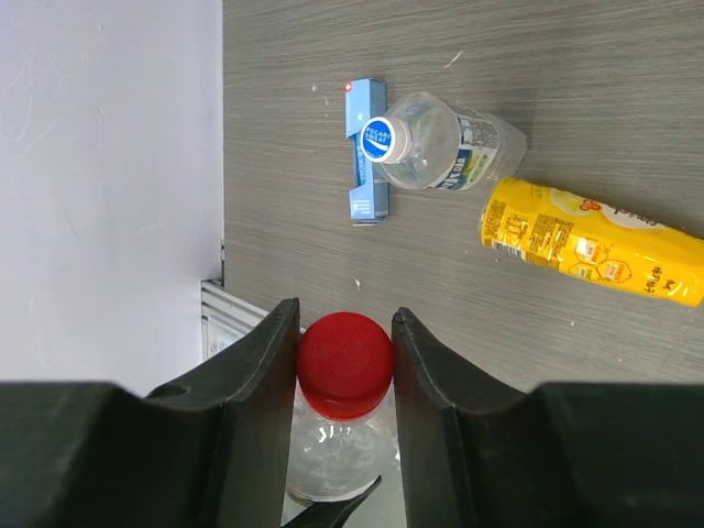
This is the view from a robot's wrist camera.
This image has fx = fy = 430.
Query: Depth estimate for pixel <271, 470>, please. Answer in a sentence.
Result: The camera is separated from pixel <271, 470> by 9.6 centimeters.
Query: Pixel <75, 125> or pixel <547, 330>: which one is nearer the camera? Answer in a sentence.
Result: Of pixel <75, 125> and pixel <547, 330>, nearest the camera position is pixel <547, 330>.
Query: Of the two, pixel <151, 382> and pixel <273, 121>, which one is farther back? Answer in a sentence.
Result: Of the pair pixel <151, 382> and pixel <273, 121>, the one farther out is pixel <151, 382>.
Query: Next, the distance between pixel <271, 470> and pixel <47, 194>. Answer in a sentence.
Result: The straight-line distance between pixel <271, 470> and pixel <47, 194> is 69.7 centimeters.
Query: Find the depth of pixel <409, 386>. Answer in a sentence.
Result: From where the picture was taken, pixel <409, 386> is about 9.9 centimeters away.
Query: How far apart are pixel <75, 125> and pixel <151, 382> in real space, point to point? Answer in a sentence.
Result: The 3D distance between pixel <75, 125> and pixel <151, 382> comes to 47.5 centimeters.
